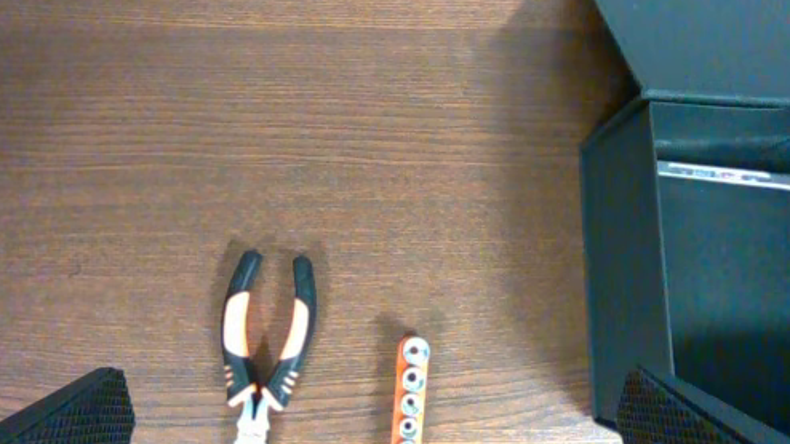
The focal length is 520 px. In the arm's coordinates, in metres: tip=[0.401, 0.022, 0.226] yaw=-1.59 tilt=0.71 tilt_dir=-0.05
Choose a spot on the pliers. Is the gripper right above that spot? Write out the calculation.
Pliers: pixel (261, 398)
Going straight down, the gripper lands at: (366, 357)
Error right in the image ≈ -0.061 m
Error up in the image ≈ -0.023 m
Image right, in the arm's axes = (cos(yaw), sin(yaw)) = (cos(-1.59), sin(-1.59)) = (-0.019, -1.000)
Image up, in the arm's axes = (-sin(yaw), cos(yaw)) = (1.000, -0.019)
Move = error right · image right + error up · image up = -0.061 · (-0.019, -1.000) + (-0.023) · (1.000, -0.019) = (-0.022, 0.061) m
Goal = tip + move = (0.401, 0.022) + (-0.022, 0.061) = (0.379, 0.083) m
Distance to move = √((-0.022)² + 0.061²) = 0.065 m
Lined up (within 0.02 m)? 0.065 ≥ 0.02, so no
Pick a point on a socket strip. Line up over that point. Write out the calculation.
Socket strip: pixel (414, 350)
Going straight down, the gripper lands at: (366, 357)
Error right in the image ≈ 0.029 m
Error up in the image ≈ 0.005 m
Image right, in the arm's axes = (cos(yaw), sin(yaw)) = (cos(-1.59), sin(-1.59)) = (-0.019, -1.000)
Image up, in the arm's axes = (-sin(yaw), cos(yaw)) = (1.000, -0.019)
Move = error right · image right + error up · image up = 0.029 · (-0.019, -1.000) + 0.005 · (1.000, -0.019) = (0.004, -0.029) m
Goal = tip + move = (0.401, 0.022) + (0.004, -0.029) = (0.405, -0.007) m
Distance to move = √(0.004² + (-0.029)²) = 0.029 m
Lined up to begin with (within 0.02 m)? 0.029 ≥ 0.02, so no
